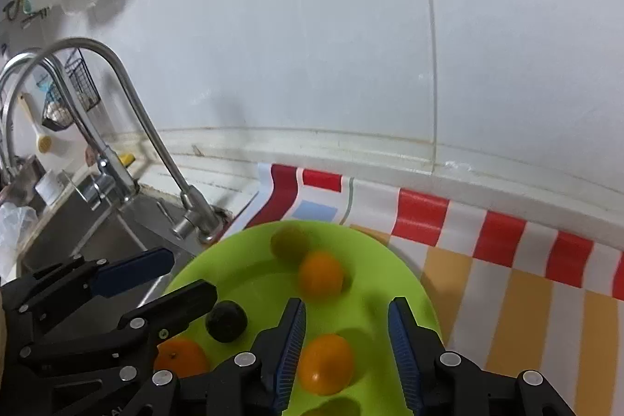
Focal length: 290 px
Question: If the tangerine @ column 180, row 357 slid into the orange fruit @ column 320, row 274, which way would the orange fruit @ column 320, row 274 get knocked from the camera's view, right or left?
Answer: right

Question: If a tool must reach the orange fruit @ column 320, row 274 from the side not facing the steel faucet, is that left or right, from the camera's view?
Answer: right

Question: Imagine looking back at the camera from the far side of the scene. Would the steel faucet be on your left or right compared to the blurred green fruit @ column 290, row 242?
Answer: right

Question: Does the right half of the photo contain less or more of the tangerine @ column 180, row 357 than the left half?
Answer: less

